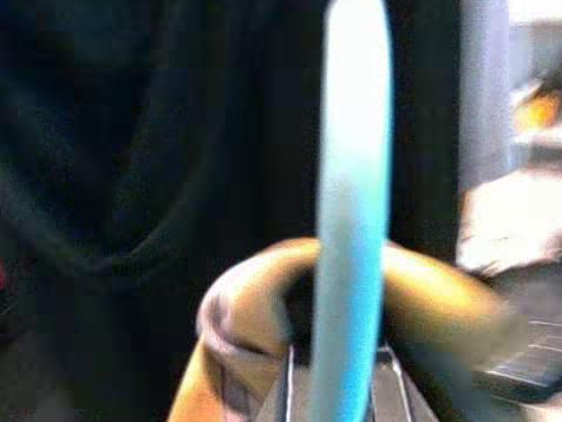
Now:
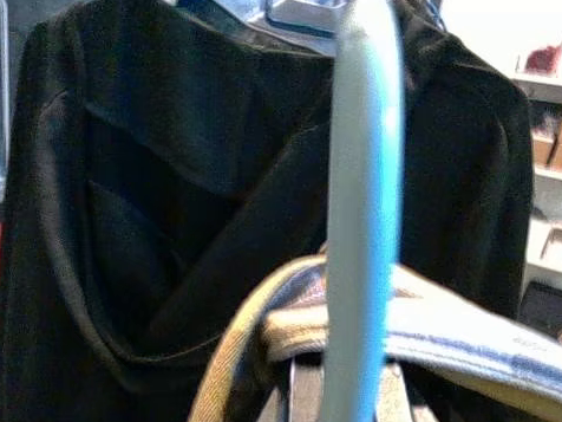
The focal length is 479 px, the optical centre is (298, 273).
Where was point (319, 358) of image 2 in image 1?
on the gripper
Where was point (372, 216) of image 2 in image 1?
moved
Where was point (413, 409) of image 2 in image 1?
on the gripper
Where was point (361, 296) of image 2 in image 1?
moved
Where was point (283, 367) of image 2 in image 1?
on the gripper
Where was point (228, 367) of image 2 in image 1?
moved
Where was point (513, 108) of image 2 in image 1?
out of view
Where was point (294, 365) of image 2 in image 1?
on the gripper
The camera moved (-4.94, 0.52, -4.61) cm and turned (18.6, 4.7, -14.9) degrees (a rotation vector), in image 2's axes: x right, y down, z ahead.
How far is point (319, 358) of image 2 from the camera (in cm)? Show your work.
Match in image 1: it moves with the camera, so can't triangulate
Depth by eye ~ 8.3 cm
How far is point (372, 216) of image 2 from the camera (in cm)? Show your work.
Match in image 1: it moved, so can't triangulate
Depth by eye ~ 4.8 cm
